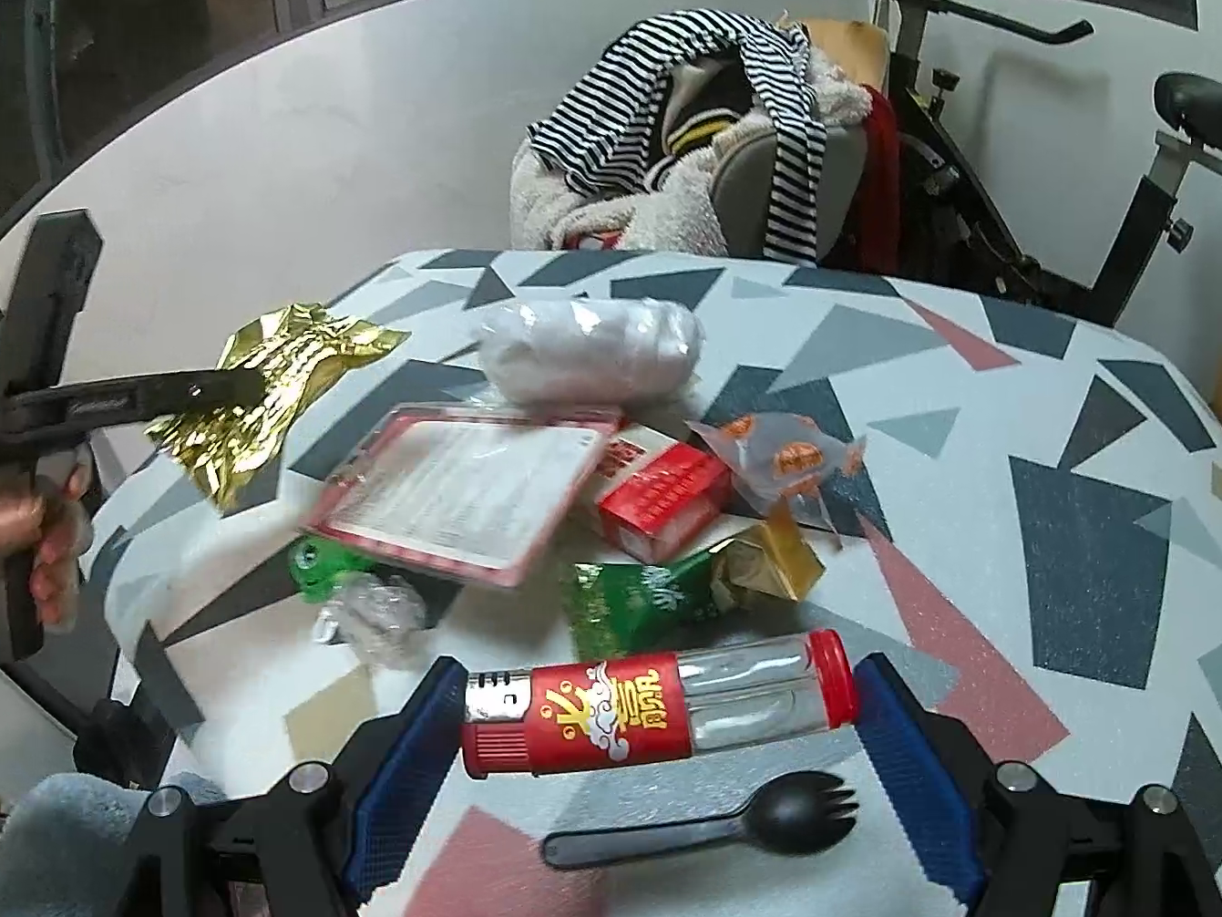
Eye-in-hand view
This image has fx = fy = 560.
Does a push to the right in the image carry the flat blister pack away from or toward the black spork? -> Toward
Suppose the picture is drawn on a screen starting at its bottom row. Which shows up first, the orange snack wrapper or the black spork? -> The black spork
